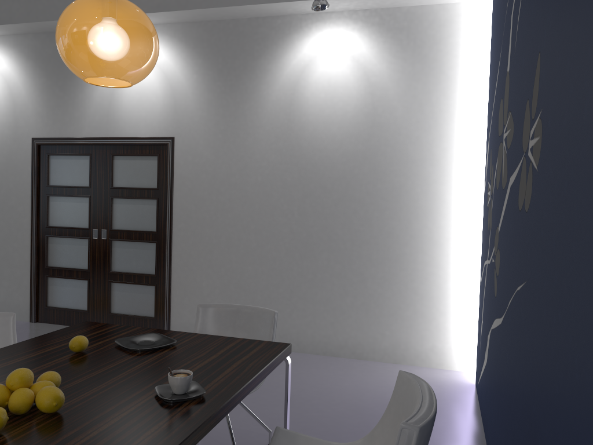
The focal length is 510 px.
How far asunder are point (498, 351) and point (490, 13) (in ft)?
9.85

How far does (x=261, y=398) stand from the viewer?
374cm

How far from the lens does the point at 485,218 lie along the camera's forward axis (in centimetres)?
389

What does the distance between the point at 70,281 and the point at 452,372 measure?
4071 mm

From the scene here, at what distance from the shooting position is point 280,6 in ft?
15.2

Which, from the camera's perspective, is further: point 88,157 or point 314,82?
point 88,157

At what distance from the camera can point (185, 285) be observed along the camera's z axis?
5.22 m

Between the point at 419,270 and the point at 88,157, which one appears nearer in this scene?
the point at 419,270

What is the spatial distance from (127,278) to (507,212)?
13.4ft

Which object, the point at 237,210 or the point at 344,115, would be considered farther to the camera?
the point at 237,210

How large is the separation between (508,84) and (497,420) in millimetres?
1777

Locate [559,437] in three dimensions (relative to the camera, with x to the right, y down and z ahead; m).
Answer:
(0.68, 0.56, 1.33)

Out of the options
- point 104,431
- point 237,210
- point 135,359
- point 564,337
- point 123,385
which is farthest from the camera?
point 237,210

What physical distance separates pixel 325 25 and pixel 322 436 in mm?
3523

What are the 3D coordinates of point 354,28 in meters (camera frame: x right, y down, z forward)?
(0.53, -1.77, 4.68)

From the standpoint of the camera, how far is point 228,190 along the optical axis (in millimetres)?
5063

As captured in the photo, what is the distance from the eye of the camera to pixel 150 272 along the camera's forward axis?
537cm

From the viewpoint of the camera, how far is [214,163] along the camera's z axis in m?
5.10

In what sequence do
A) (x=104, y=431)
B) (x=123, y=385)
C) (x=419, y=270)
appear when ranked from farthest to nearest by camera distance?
(x=419, y=270) → (x=123, y=385) → (x=104, y=431)

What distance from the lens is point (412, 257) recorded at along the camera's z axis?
4.60 metres

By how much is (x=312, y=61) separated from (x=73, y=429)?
13.2 feet

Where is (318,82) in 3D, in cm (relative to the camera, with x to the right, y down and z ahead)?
(21, -130, 479)

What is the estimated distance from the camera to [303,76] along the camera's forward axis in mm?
4824
